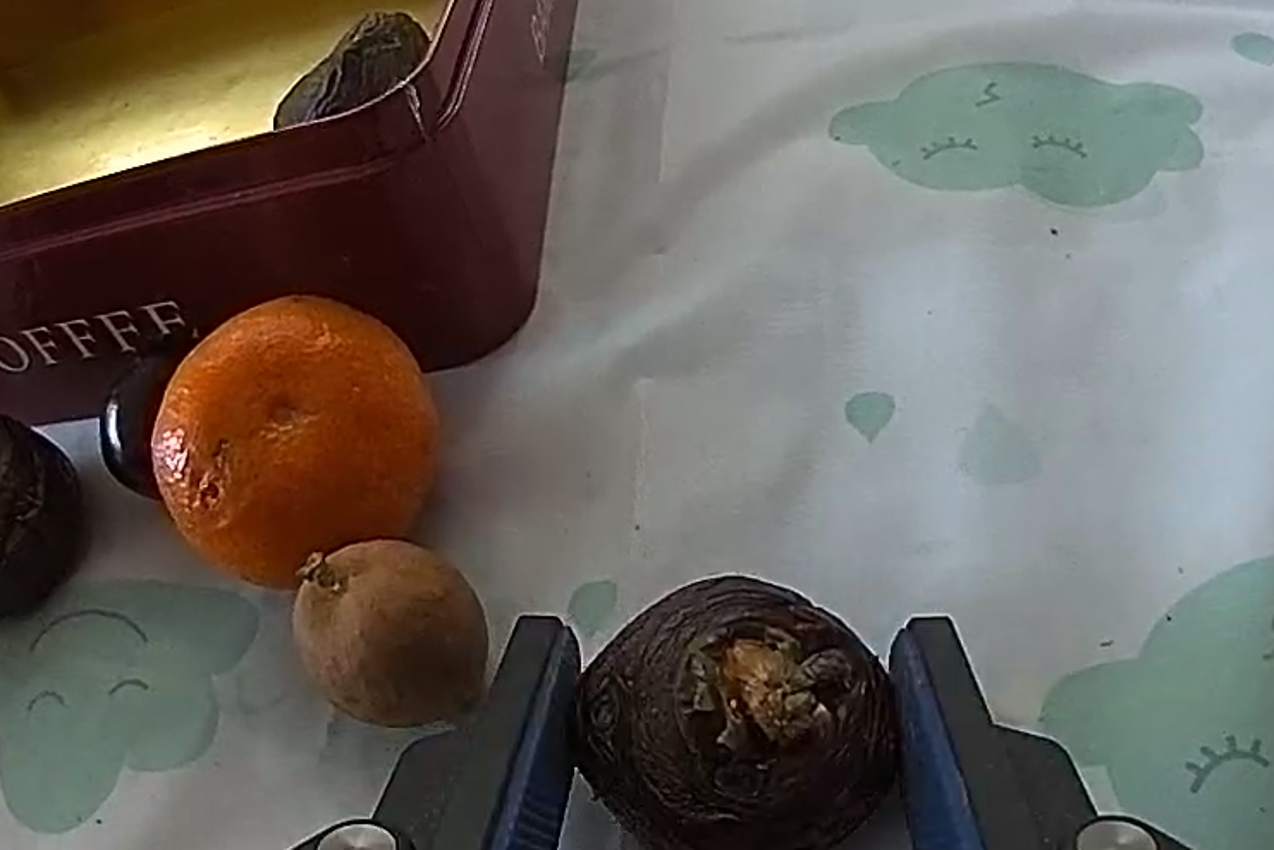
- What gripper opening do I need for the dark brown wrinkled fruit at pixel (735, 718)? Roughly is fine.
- around 3 centimeters
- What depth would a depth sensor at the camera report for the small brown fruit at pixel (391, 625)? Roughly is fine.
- around 12 centimeters
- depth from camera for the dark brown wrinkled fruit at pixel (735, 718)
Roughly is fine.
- around 11 centimeters
